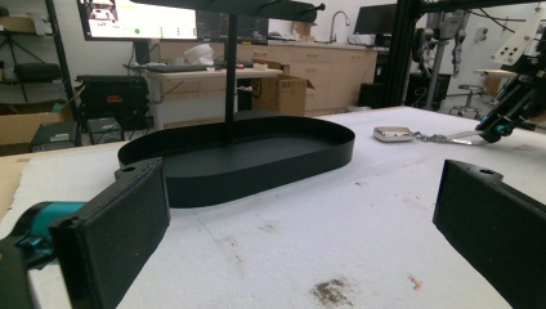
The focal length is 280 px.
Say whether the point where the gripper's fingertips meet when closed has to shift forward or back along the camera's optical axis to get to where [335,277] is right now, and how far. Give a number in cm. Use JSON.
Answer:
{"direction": "forward", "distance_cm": 6.6}

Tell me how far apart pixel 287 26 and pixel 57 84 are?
2303 millimetres

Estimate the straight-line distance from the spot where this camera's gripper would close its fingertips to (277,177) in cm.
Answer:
17.4

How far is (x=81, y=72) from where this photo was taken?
2.611 metres

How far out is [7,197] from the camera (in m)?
0.266

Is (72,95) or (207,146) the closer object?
(207,146)

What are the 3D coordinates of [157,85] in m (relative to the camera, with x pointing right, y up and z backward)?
(-0.704, 0.421, -1.699)

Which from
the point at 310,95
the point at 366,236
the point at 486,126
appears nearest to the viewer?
the point at 366,236

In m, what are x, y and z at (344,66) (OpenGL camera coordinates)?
(0.850, 1.054, -3.330)

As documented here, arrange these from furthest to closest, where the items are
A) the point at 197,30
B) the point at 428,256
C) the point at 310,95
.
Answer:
the point at 310,95
the point at 197,30
the point at 428,256

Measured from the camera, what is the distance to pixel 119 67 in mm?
2734

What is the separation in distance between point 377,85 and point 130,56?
9.037 feet

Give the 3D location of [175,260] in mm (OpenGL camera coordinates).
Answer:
(-66, -71, -187)

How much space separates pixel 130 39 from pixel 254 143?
1.464 metres

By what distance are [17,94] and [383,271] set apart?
323.8 cm

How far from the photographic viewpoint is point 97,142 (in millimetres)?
1475

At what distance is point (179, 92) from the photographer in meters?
2.211

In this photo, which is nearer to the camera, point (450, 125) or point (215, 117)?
point (450, 125)

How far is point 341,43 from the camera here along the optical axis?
11.227 feet

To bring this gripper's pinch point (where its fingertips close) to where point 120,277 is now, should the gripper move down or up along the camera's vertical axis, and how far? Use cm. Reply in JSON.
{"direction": "down", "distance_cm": 2.0}

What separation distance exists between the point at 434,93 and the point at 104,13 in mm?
3777

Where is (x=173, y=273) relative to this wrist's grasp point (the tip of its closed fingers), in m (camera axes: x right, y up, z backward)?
(-0.073, -0.068, -0.062)

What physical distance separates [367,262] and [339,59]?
337.3 centimetres

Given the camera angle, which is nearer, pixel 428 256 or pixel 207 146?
pixel 428 256

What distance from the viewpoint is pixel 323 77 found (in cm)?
324.2

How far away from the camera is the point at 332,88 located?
3349mm

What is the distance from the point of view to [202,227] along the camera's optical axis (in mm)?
223
